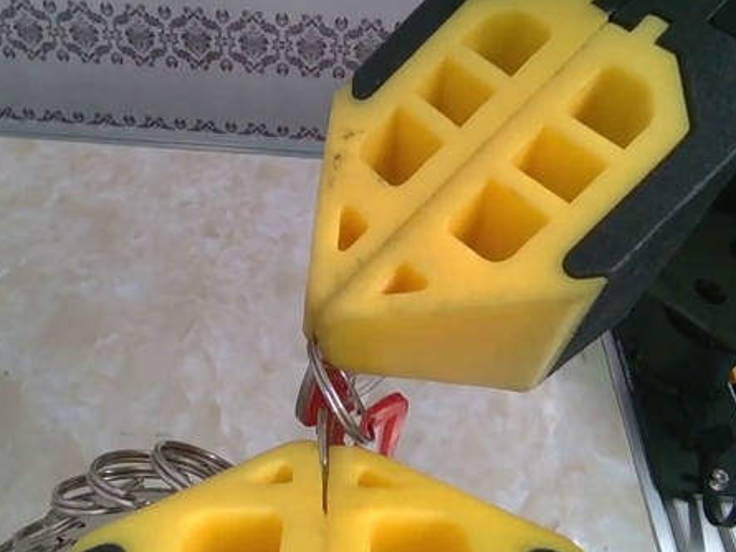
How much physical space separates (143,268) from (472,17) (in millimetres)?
480

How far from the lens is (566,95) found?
93mm

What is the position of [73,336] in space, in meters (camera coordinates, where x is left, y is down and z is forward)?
(0.224, 0.046, 0.484)

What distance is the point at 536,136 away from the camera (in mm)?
93

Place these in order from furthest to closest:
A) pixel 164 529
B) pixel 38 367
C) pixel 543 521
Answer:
pixel 38 367 → pixel 543 521 → pixel 164 529

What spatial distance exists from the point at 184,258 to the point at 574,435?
33.3 centimetres

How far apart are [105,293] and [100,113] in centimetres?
30.3

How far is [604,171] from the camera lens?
0.293ft

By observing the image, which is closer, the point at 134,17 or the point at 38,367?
the point at 38,367

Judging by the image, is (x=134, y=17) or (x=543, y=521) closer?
(x=543, y=521)

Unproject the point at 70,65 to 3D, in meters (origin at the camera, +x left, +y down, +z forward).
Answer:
(0.324, -0.230, 0.674)

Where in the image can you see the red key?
[391,423]

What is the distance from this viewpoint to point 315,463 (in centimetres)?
8.5

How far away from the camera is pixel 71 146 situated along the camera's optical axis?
635 millimetres

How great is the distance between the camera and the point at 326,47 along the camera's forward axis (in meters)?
0.656

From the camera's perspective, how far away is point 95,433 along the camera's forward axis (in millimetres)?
434

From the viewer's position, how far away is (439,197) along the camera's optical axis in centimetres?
9.4
